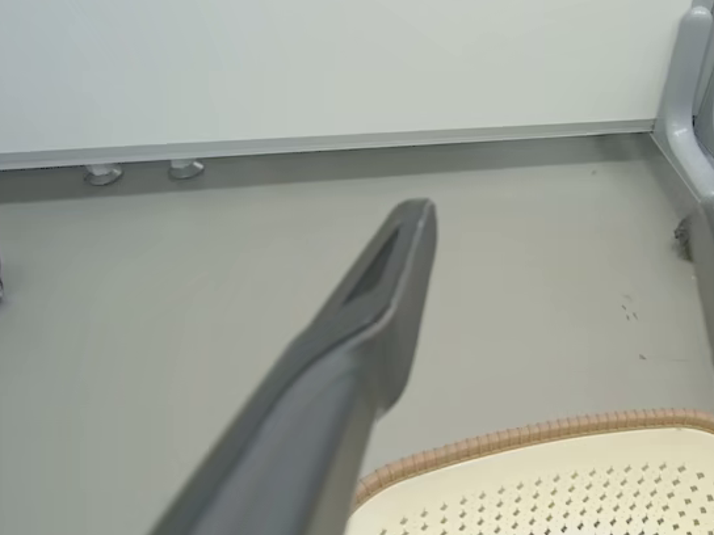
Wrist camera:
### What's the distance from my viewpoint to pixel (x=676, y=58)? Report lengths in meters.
0.683

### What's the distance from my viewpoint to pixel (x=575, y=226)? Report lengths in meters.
0.734

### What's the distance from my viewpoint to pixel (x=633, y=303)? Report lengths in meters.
0.649

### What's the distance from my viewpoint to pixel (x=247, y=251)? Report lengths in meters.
0.751

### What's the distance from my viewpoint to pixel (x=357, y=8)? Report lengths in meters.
0.648

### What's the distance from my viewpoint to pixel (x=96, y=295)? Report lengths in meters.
0.724

